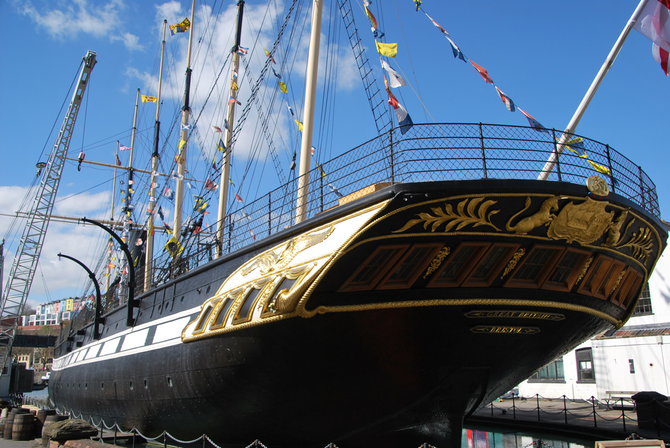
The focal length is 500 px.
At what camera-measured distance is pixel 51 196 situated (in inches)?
1204

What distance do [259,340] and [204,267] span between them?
3.04m

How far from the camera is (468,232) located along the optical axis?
6.58m

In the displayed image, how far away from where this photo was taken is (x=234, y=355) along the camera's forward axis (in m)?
8.00

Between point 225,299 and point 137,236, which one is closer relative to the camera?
point 225,299

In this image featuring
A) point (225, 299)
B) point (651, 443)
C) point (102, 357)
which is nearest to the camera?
point (651, 443)

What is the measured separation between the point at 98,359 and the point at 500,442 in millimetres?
11309

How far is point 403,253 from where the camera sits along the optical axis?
669cm

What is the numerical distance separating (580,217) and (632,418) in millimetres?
9387

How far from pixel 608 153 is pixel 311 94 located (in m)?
6.20

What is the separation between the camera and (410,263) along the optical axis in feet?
22.4

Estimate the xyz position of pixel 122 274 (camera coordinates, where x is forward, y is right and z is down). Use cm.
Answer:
(2111, -890, 211)

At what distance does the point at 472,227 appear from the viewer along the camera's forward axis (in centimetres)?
656

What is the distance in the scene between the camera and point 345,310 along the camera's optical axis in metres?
6.88

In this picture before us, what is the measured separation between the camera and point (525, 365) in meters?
8.29

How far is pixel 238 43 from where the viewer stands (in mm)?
17766

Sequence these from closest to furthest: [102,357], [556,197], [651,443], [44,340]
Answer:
[651,443] < [556,197] < [102,357] < [44,340]

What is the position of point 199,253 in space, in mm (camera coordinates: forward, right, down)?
(11133, -2992, 642)

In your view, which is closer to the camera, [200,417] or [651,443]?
[651,443]

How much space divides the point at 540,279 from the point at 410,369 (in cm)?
227

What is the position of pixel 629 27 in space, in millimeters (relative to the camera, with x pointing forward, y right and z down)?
(8227, 4810, -3209)

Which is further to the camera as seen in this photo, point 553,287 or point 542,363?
point 542,363

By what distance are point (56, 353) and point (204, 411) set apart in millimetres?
20662
